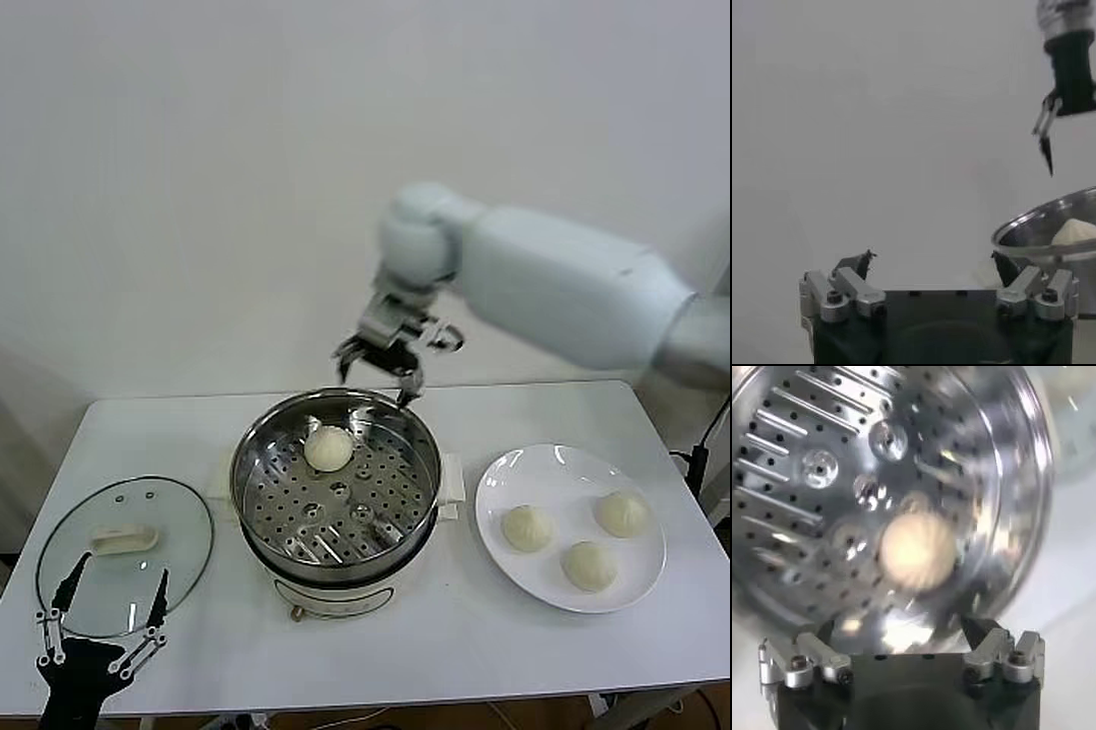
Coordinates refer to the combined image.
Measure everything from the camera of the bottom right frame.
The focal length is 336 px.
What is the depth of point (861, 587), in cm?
33.1
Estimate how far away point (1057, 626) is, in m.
0.588
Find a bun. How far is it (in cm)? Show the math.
Position in the image: (918, 551)
Edges: (894, 582), (943, 518)
Size in pixels = √((943 − 894)² + (582 − 518)²) = 81 px
Physical size ≈ 7.2 cm
Distance from the camera = focal length × physical size ÷ size in pixels = 336 × 7.2 ÷ 81 = 29.9 cm
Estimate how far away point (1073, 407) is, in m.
0.534
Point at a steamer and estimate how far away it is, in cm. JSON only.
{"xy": [796, 482], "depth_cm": 30.7}
